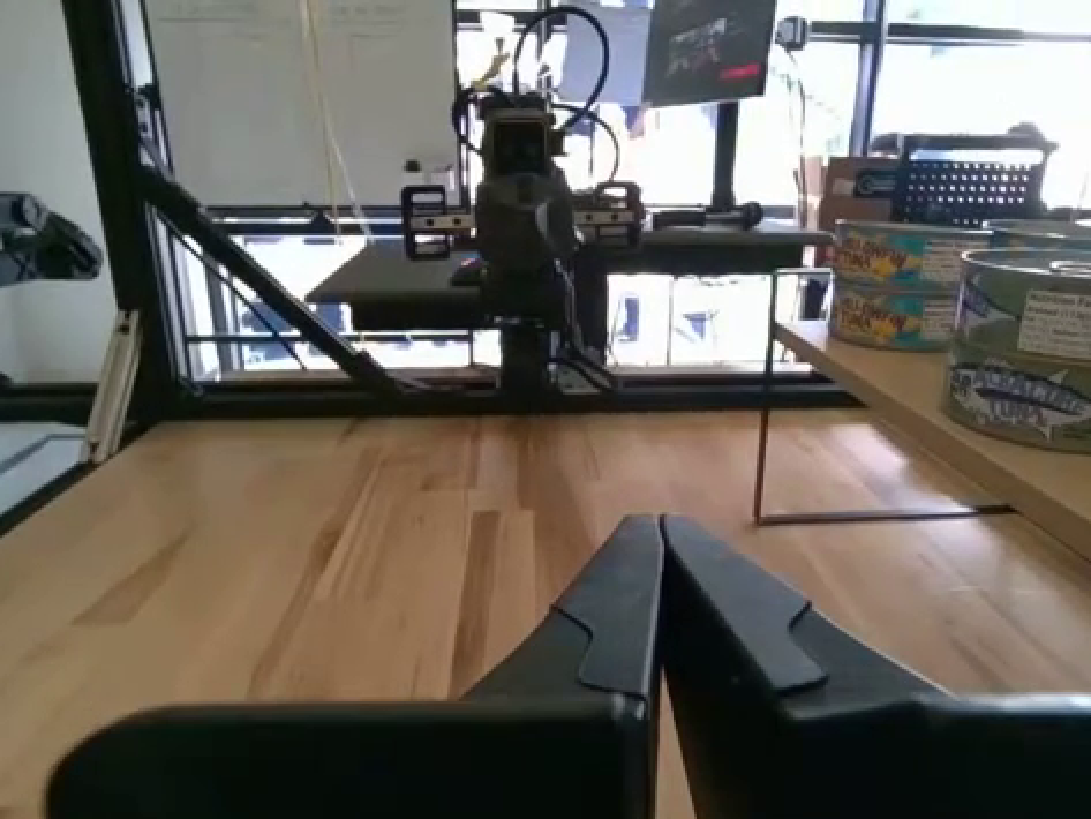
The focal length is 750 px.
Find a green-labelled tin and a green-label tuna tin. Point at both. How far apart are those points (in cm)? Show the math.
Green-labelled tin: at (1076, 407), depth ≈ 26.8 cm
Green-label tuna tin: at (1055, 303), depth ≈ 26.1 cm
Gap across the image ≈ 3.8 cm
Depth gap = 26.8 − 26.1 = 0.7 cm
Distance = √(gap across the image² + depth gap²) = √(3.8² + 0.7²) = 3.9 cm
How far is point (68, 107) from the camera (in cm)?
230.6
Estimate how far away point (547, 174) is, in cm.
59.0
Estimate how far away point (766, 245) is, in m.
1.118
